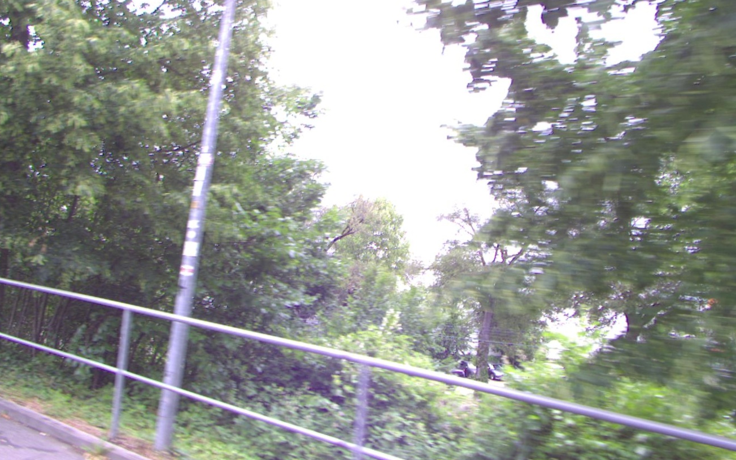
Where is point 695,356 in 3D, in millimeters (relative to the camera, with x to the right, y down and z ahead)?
(1437, 536, 2418)

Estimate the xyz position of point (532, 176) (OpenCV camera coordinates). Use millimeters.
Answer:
(1039, -323, 3564)

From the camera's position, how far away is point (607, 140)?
2.93 metres

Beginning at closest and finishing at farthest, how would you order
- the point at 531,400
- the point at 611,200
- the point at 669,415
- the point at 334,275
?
the point at 611,200, the point at 669,415, the point at 531,400, the point at 334,275

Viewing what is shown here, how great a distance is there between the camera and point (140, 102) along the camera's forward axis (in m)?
4.95

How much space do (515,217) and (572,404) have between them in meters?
3.02

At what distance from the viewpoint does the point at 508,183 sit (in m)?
4.17

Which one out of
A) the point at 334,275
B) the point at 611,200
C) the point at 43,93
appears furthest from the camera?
the point at 334,275

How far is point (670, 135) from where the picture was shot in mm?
2388

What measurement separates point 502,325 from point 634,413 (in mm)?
2975

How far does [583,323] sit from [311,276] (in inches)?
172

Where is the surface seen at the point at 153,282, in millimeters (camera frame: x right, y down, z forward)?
(-2279, 539, 5875)

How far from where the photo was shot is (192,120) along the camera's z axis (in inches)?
236

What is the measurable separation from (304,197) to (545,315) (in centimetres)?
726

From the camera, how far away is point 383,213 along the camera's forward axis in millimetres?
49673

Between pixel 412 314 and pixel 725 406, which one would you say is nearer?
pixel 725 406

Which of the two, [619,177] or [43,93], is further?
[43,93]

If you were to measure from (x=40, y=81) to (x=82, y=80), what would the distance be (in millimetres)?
353

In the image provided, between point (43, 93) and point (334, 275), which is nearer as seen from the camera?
point (43, 93)

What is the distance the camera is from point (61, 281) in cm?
591

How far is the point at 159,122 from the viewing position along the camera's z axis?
5.02 m

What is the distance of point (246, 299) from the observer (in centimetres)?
674

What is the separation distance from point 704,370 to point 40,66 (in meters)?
4.58
